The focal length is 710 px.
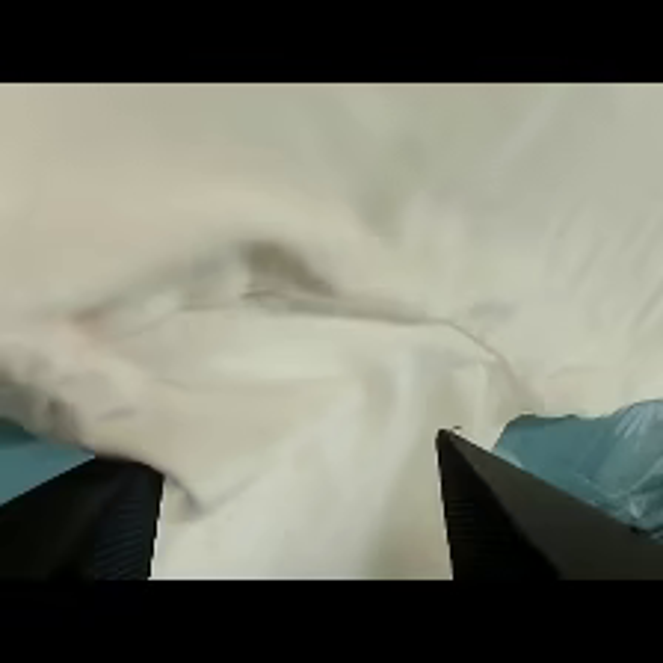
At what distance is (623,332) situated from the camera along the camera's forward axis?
29.7 centimetres

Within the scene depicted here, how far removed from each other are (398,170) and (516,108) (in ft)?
0.129

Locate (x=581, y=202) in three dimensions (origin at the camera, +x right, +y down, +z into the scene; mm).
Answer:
(88, -45, 230)

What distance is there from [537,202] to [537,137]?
24 mm

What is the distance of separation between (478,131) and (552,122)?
0.095ft

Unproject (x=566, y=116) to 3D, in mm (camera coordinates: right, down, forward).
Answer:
(73, -64, 201)

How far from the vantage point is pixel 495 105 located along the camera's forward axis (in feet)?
0.596

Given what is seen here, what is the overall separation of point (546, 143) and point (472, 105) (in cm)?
3.7

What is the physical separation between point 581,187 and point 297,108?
0.117 meters

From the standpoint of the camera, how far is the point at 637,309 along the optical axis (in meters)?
0.293

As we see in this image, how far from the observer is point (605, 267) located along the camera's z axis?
0.261 meters

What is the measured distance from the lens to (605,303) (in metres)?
0.276

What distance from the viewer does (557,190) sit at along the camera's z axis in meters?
0.218

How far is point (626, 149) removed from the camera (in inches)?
8.89

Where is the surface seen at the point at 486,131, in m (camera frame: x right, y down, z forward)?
(0.046, -0.055, 0.185)

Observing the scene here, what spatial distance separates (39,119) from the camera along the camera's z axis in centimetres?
12.0

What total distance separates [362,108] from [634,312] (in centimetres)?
18.6

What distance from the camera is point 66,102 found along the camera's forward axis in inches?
4.74
